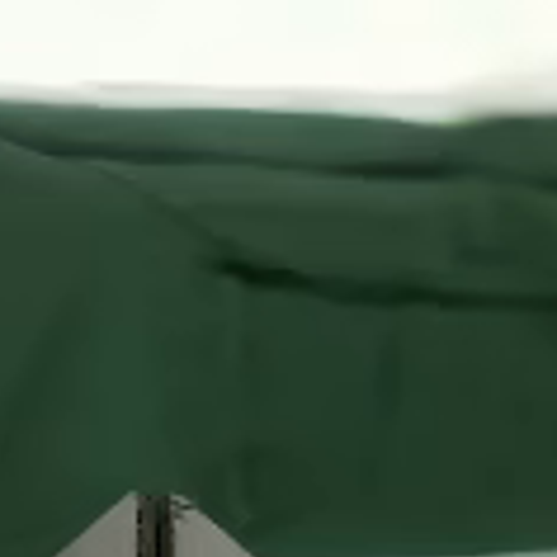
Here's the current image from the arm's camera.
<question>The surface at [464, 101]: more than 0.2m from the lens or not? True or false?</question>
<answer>true</answer>
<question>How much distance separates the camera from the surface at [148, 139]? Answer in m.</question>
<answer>0.387m</answer>
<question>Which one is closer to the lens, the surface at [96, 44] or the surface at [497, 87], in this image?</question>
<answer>the surface at [96, 44]</answer>
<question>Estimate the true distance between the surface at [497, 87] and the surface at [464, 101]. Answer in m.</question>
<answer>0.018m</answer>
